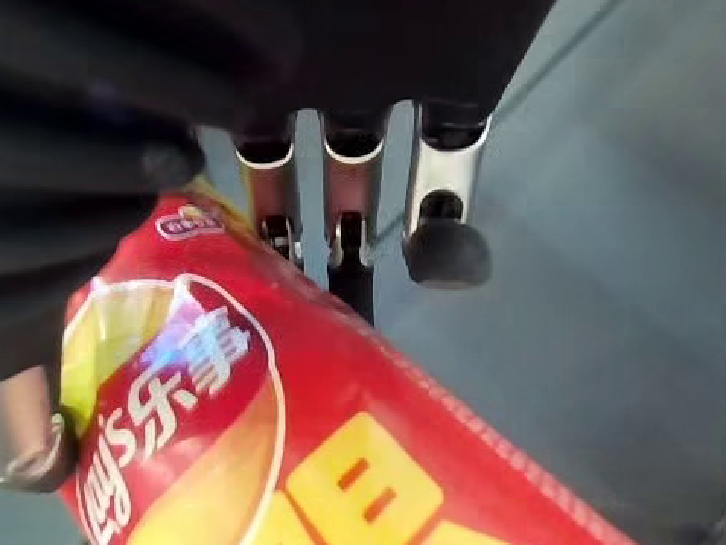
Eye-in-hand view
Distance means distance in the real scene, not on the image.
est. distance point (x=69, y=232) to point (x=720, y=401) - 305 millimeters.
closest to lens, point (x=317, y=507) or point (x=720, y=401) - Point (x=317, y=507).
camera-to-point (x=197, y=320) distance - 93 millimeters.
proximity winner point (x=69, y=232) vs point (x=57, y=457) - Point (x=69, y=232).
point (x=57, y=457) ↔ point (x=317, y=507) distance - 55 millimeters.
